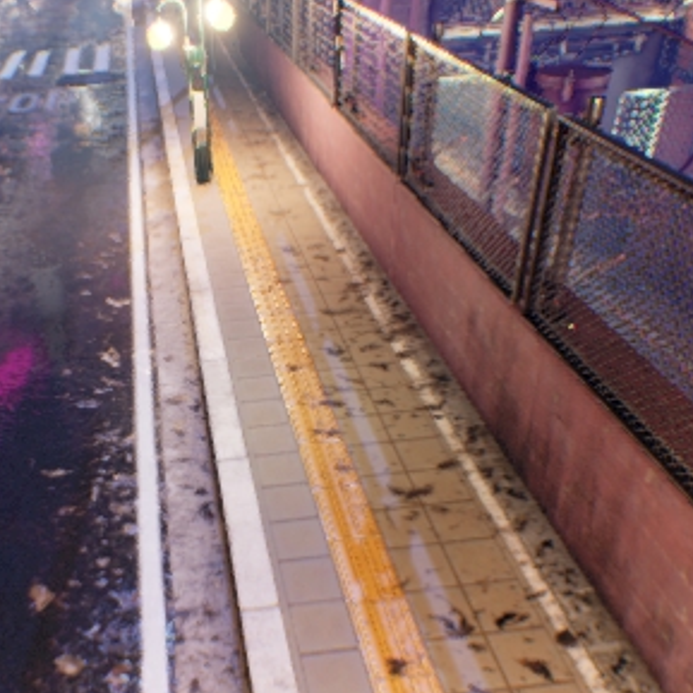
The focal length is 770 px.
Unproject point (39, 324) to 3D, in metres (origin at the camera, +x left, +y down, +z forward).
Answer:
(3.13, -0.21, 7.41)

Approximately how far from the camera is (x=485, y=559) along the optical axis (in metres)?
4.67

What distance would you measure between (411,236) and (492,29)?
46.8 ft

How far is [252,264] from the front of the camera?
8.19 metres

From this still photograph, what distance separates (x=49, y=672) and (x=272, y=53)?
11.6 m

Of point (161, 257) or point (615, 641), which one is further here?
point (161, 257)

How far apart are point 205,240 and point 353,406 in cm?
363

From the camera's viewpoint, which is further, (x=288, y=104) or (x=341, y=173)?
(x=288, y=104)

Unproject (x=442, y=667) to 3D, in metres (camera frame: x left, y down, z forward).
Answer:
(-0.47, 1.68, 3.98)

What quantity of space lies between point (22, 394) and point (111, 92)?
11461 mm

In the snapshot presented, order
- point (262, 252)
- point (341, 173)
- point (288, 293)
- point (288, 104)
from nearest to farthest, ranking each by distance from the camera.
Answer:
point (288, 293)
point (262, 252)
point (341, 173)
point (288, 104)

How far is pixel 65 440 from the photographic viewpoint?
580 centimetres

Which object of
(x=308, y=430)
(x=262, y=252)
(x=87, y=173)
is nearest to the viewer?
(x=308, y=430)

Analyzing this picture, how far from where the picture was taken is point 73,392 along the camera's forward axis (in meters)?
6.39

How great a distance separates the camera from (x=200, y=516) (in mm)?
5110

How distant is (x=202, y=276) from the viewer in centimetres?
794

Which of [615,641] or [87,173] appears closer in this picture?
[615,641]

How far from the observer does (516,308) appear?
5260mm

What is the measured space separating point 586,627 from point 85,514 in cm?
321

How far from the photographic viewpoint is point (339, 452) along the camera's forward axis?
5.50 m

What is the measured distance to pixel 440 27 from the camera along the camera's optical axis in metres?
6.54

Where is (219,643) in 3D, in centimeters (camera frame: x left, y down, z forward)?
(74, 172, 421)

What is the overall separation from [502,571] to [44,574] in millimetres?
2827
